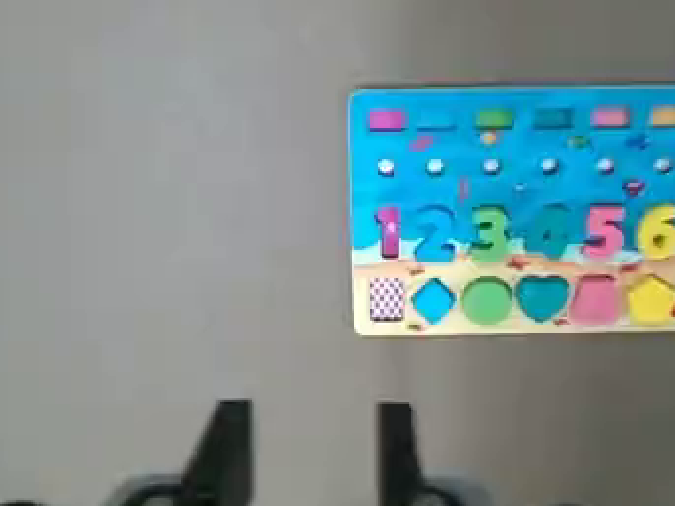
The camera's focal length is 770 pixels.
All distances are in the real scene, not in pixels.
how far between point 290,339 and point 243,201
Roughly is fine. 110 millimeters
Estimate the camera's range to point 573,274. Roughly is fine. 536 millimeters
Between point 573,274 and point 668,48, what's the distance? Roughly is fine. 165 millimeters
What depth would a depth sensor at the camera report for point 290,339? Roughly is fine. 565 millimeters
